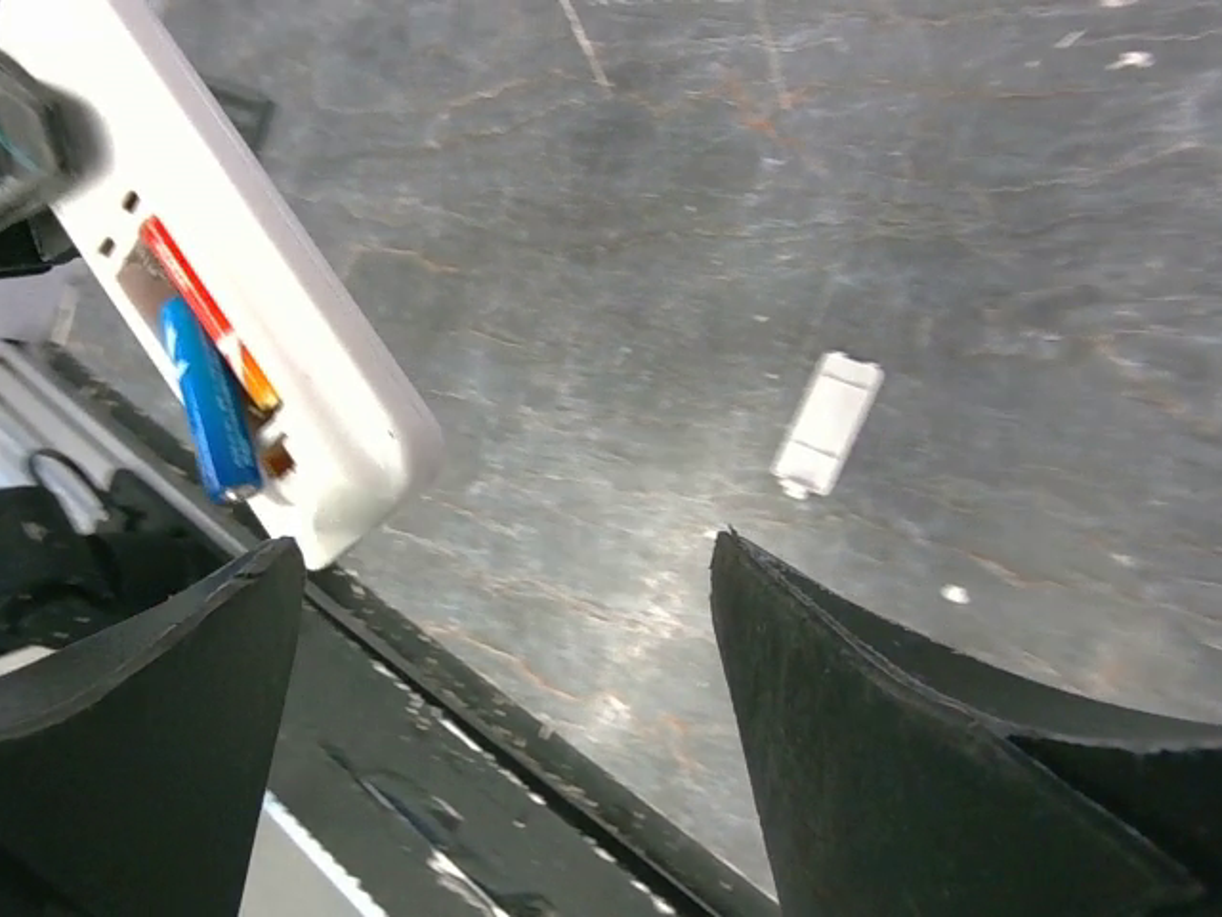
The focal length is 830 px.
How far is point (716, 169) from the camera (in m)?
0.374
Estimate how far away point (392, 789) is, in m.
0.450
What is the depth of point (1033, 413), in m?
0.304
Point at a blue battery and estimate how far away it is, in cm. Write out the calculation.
Pixel: (209, 386)
Opposite edges: (184, 300), (239, 499)
Span in the image = √((239 - 184)² + (499 - 300)²) = 206 px
Real span ≈ 4.1 cm
Distance from the camera = focal length × real span / span in the image = 830 × 4.1 / 206 = 16.5 cm
